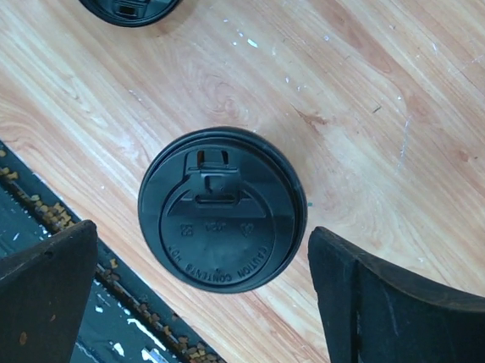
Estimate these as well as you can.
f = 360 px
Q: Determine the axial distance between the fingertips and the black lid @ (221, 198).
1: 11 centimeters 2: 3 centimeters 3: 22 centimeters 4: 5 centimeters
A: 2: 3 centimeters
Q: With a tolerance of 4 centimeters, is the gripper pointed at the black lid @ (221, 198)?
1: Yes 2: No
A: 1: Yes
